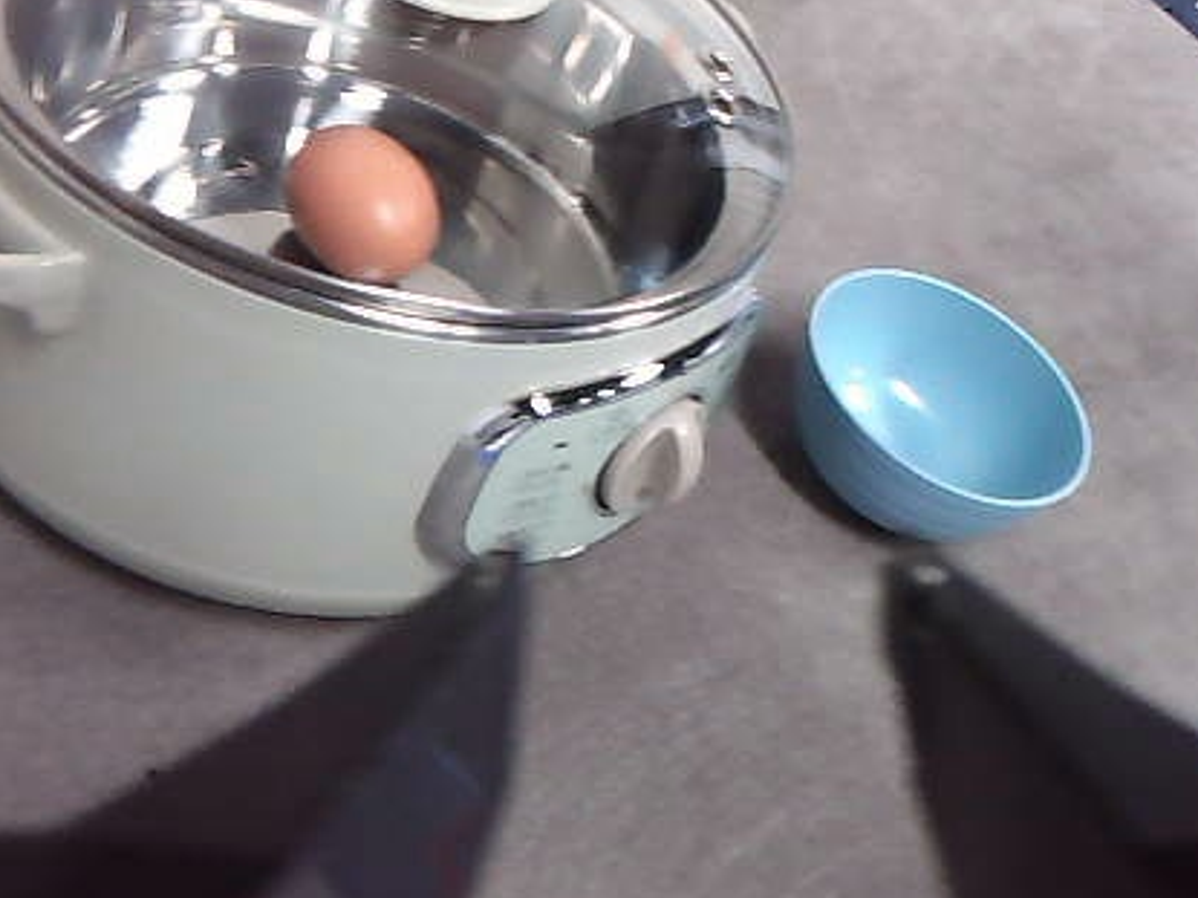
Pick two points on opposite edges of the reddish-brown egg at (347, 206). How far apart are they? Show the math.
Physical size ≈ 4.4 cm
Opposite edges: (290, 206), (440, 206)
Apparent size = 440 - 290 = 150 px
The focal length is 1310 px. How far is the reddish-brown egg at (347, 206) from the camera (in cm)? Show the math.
Depth = focal length * physical size / apparent size = 1310 * 4.4 / 150 = 38.4 cm
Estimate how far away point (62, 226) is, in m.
0.29
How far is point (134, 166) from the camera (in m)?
0.41
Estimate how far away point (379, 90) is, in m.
0.45
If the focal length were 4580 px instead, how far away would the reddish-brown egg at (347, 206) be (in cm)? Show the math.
Depth = focal length * physical size / apparent size = 4580 * 4.4 / 150 = 134.3 cm
